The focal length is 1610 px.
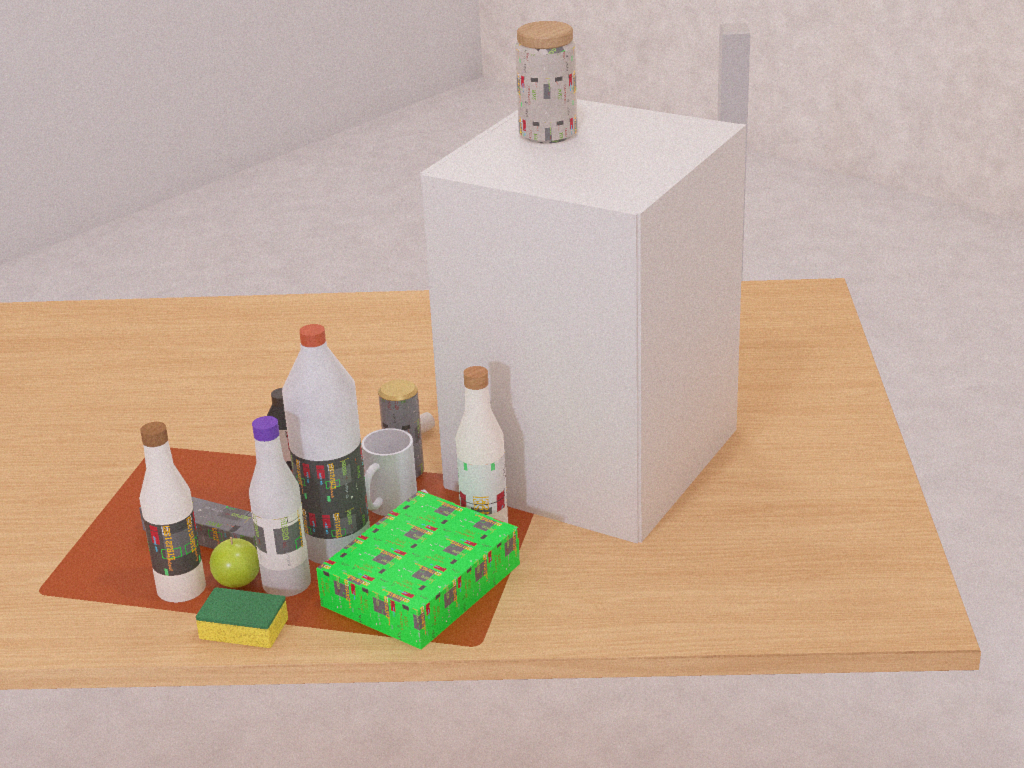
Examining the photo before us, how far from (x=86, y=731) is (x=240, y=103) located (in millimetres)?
2671

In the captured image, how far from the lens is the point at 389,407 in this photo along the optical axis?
6.972 feet

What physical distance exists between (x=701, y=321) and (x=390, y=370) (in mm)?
589

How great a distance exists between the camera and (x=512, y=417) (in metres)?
2.048

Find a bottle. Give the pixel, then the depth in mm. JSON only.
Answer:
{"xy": [481, 450], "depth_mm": 1989}

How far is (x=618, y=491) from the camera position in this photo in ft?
6.609

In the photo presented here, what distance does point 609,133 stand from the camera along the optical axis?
203.7 cm

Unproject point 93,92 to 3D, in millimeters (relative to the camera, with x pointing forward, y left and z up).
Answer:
(4669, 1212, 844)

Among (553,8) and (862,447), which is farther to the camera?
(553,8)

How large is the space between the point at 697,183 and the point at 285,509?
0.629 m

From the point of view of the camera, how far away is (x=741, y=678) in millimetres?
2926

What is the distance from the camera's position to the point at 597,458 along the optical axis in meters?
2.007

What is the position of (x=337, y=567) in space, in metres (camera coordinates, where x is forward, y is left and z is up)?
(1.923, 0.208, -0.219)

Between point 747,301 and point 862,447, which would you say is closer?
point 862,447

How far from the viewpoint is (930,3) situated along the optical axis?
177.61 inches

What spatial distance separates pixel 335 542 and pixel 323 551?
22mm

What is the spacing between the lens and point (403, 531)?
1982mm

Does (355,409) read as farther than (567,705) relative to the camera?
No
